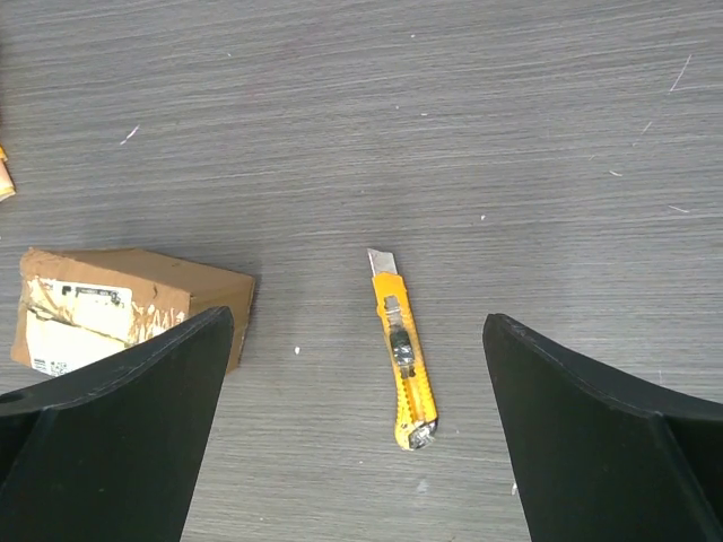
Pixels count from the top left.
Q: Which way must you shift to be aligned with the box at (92, 304): left or right? Return JSON.
A: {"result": "left"}
Q: What forward advance puts the fingertips level with the yellow utility knife at (415, 426)? I need it in mm. Return JSON.
A: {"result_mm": 35}
Q: How far sideways must you move the gripper to be aligned with the yellow utility knife at (415, 426)? I need it in mm. Return JSON. Positive means right.
A: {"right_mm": 40}
